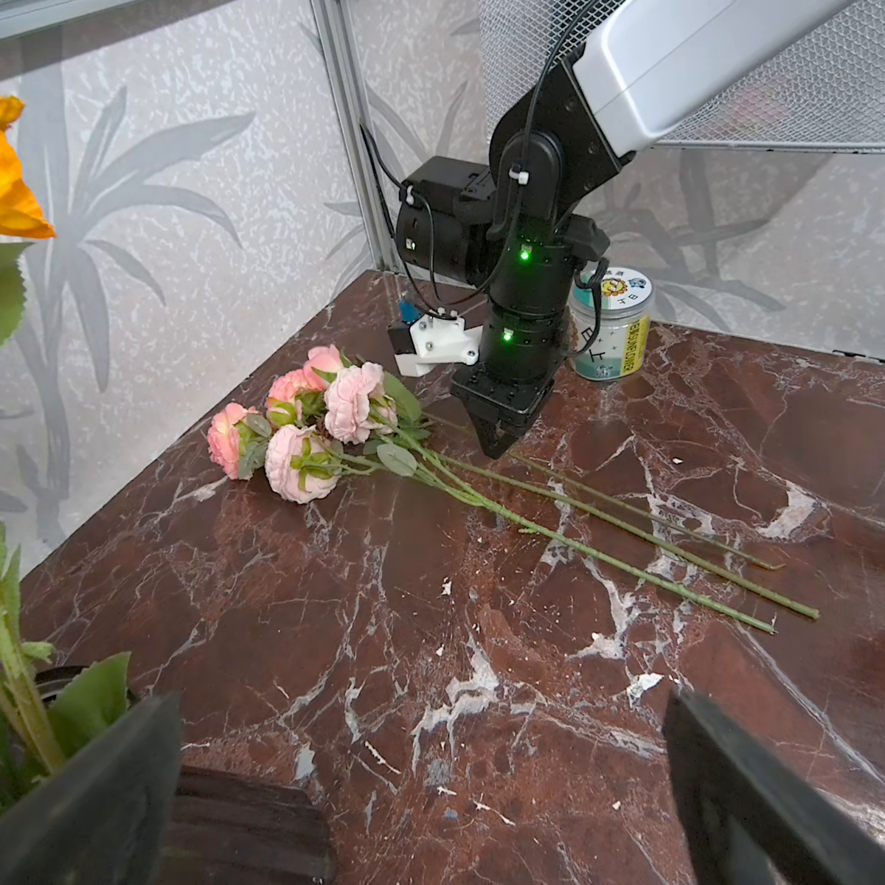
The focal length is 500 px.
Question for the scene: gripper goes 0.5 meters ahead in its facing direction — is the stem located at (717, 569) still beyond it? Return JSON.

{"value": false}

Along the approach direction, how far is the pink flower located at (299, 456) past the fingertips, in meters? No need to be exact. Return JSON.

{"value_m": 0.37}

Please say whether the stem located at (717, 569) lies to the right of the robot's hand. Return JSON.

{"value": true}

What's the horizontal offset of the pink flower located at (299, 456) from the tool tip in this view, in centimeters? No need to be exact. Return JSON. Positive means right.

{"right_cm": -12}

